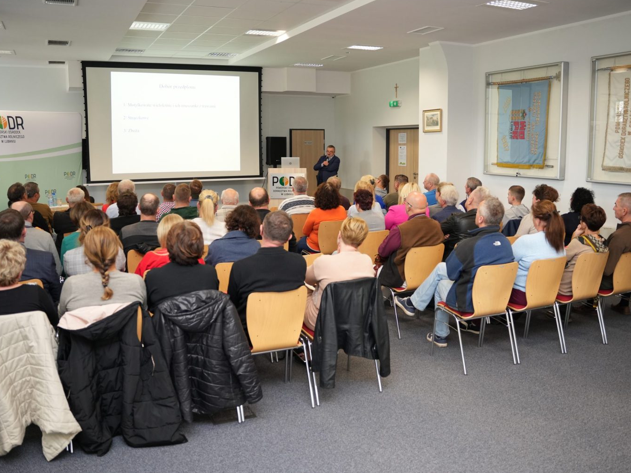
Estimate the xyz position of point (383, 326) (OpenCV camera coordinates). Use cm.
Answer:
(43, 57, 366)

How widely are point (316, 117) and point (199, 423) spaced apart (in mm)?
11702

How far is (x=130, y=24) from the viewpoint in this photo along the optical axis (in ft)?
25.4

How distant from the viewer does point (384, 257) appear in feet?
16.6

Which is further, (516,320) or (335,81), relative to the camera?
(335,81)

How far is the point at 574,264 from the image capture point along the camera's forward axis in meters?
4.73

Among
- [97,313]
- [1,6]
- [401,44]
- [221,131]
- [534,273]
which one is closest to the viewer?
[97,313]

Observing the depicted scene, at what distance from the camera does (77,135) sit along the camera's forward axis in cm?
1027

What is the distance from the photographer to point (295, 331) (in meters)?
3.60

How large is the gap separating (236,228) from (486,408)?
6.78 feet

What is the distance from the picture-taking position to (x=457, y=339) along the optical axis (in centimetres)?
491

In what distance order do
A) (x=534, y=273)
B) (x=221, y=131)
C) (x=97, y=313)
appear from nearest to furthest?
(x=97, y=313) < (x=534, y=273) < (x=221, y=131)

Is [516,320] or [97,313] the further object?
[516,320]

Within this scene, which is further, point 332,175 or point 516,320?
point 332,175

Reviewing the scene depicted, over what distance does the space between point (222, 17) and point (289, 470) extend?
6648 millimetres

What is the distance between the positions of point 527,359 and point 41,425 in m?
3.37

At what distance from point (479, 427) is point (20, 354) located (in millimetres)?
2546

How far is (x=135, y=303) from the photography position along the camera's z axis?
3007 mm

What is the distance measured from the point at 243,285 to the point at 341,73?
10.7 m

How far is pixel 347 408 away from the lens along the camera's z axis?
3.65m

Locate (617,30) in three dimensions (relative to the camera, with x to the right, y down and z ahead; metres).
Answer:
(3.66, -2.50, 6.90)

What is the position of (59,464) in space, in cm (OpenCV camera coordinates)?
(-133, 119, 301)

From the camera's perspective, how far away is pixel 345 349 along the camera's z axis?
145 inches
